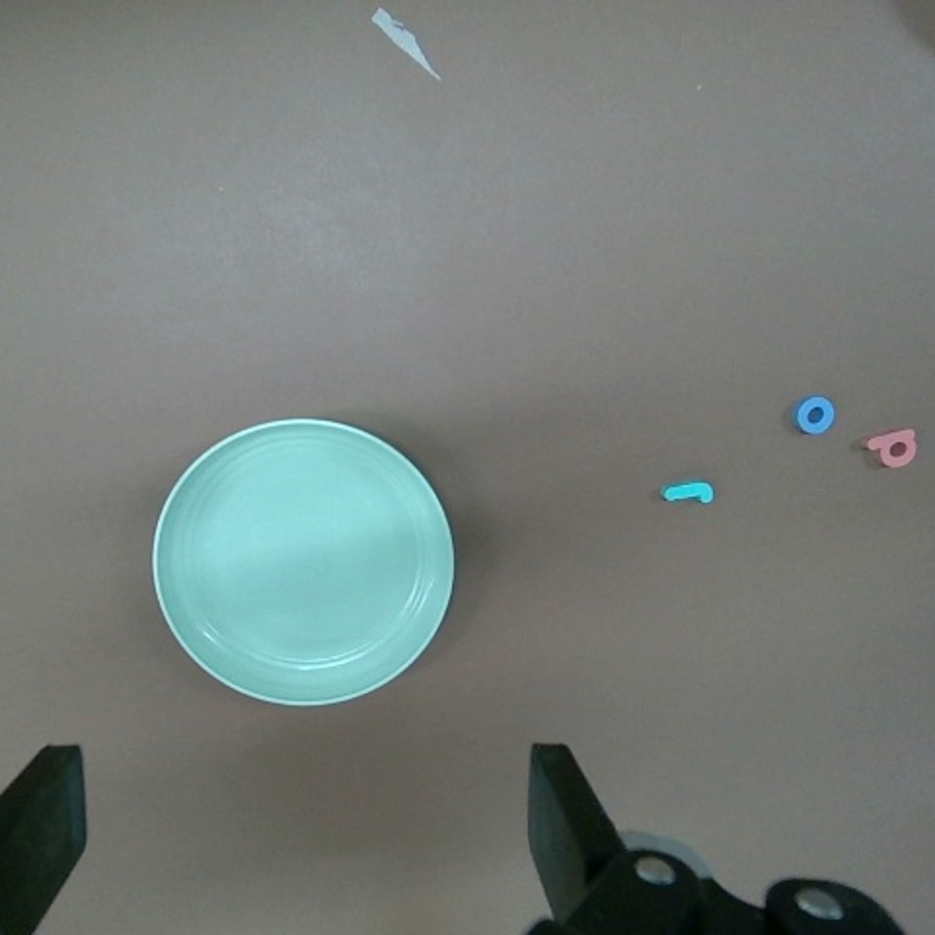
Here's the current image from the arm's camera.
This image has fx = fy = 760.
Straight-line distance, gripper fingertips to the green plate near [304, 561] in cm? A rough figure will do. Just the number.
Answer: 36
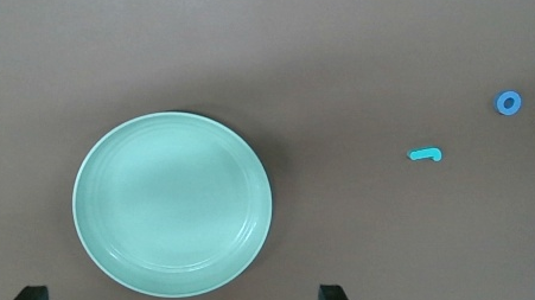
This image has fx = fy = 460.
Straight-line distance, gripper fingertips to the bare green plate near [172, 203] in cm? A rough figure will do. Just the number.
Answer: 32
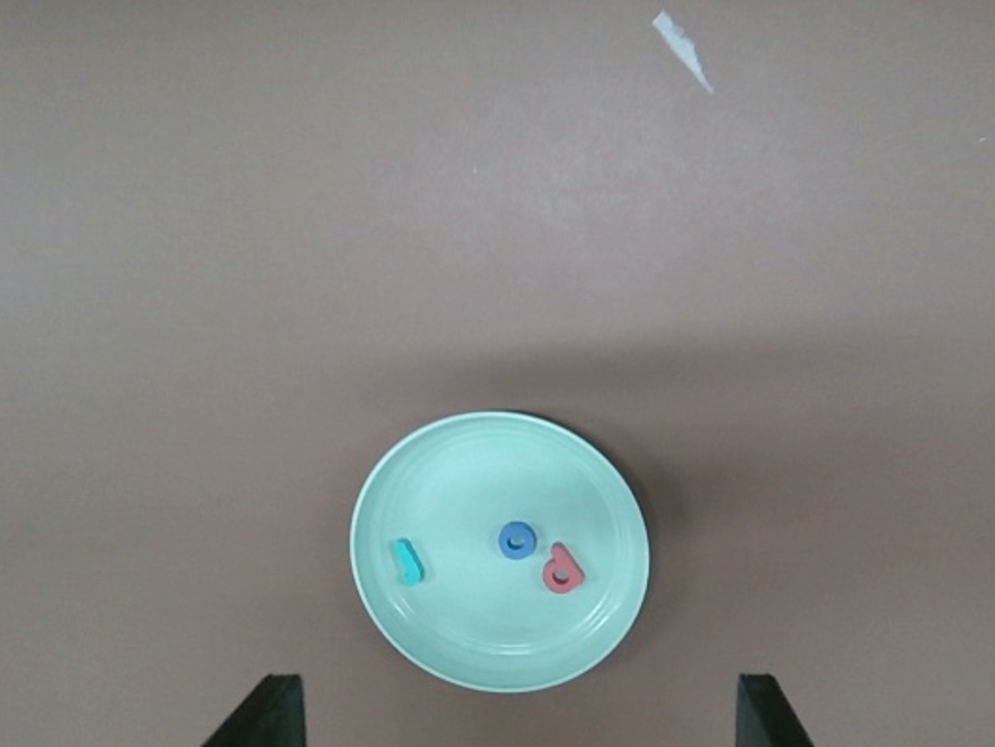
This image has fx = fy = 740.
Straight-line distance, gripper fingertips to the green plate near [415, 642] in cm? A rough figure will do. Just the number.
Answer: 37
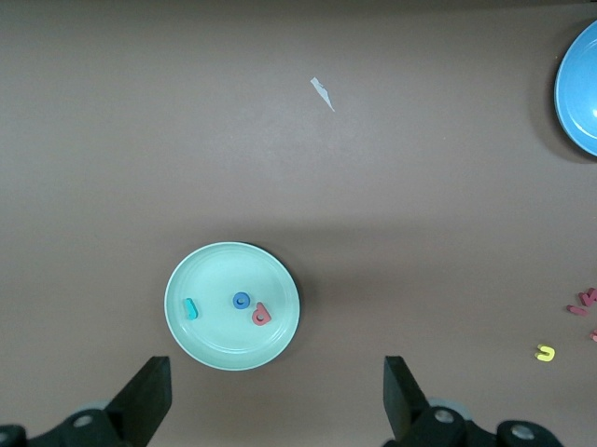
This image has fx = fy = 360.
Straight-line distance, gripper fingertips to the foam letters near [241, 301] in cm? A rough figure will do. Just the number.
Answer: 39
